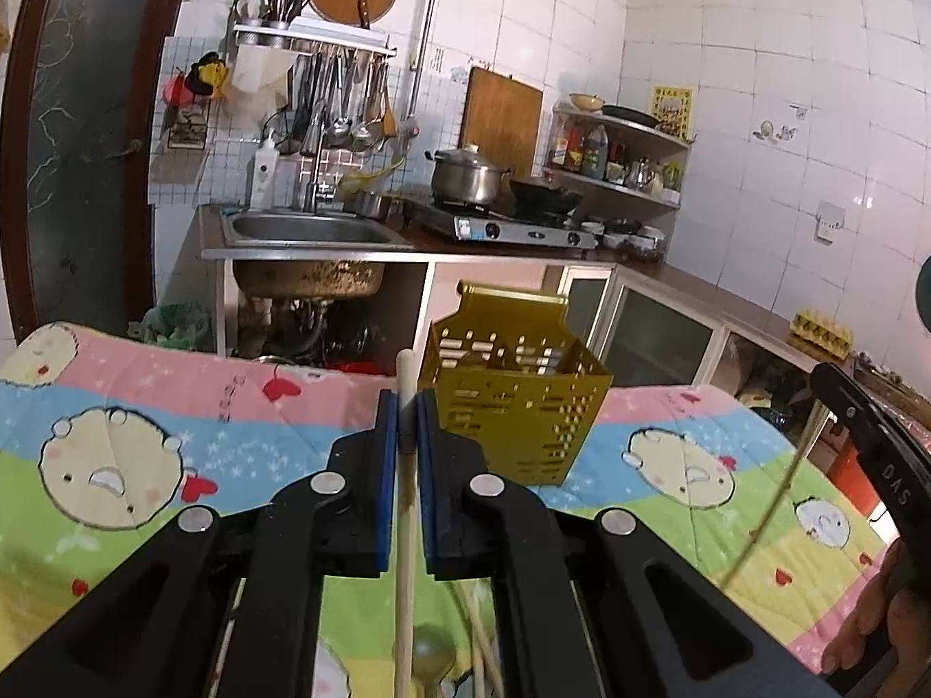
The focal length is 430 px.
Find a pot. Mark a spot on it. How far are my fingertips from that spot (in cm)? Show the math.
Where the fingertips would meet: pixel (405, 409), depth ~ 13.1 cm
Pot: pixel (468, 178), depth ~ 137.3 cm
Forward = object depth - fingertip depth = 137.3 - 13.1 = 124.2 cm
Right of the fingertips ~ 20.9 cm
Down from the fingertips ~ -43.5 cm
Total distance = sqrt(forward**2 + right**2 + down**2) = sqrt(124.2**2 + 20.9**2 + (-43.5)**2) = 133.2 cm
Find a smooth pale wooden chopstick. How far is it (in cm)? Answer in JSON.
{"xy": [407, 361], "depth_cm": 12.6}
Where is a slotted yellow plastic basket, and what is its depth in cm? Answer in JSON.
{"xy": [514, 380], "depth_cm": 31.3}
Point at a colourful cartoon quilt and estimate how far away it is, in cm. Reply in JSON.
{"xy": [87, 442], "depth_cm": 28.3}
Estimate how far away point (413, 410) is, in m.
0.114
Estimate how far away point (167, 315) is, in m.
1.324
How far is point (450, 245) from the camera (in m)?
1.285
